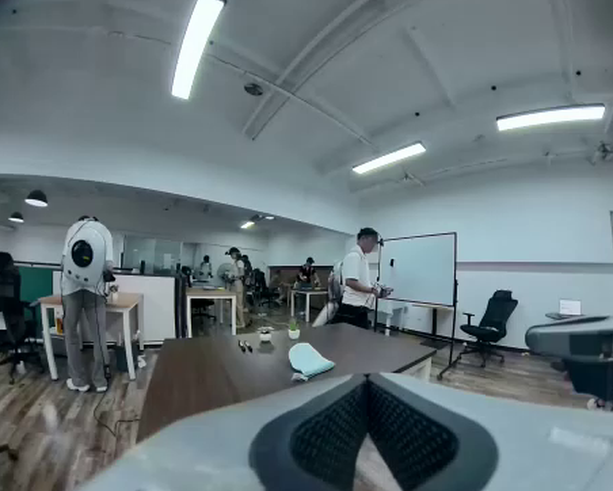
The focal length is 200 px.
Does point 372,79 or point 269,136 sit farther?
point 269,136

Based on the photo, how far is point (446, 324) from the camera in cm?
262.2

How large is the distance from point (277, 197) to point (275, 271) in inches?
128.16

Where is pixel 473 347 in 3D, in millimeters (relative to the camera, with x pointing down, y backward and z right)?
(1522, -2131, 2426)

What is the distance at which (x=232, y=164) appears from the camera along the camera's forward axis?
3.316m

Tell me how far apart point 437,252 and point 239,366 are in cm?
235.7

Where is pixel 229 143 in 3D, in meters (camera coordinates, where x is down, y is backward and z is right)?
(-1.672, -3.302, -1.303)

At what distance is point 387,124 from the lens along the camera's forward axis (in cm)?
268.9

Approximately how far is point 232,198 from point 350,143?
211.3 cm

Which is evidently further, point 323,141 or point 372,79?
point 323,141

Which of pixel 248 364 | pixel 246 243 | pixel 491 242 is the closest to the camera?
pixel 248 364

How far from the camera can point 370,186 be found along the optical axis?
409.2 cm

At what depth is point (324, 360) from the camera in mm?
767

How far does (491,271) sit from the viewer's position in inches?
88.52

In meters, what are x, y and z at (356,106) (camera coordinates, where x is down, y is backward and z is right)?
(-1.941, -2.534, 0.580)

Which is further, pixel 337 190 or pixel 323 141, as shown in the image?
pixel 337 190

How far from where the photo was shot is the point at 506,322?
174.5 cm

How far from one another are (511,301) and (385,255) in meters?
1.974

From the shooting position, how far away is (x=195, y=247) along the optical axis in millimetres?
5396

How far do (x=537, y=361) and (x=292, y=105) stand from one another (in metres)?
4.948

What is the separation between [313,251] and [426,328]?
3730 mm

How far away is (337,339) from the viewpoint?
1.074 meters

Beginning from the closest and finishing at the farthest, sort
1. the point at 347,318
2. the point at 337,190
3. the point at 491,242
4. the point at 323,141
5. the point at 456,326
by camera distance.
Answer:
1. the point at 347,318
2. the point at 491,242
3. the point at 456,326
4. the point at 323,141
5. the point at 337,190
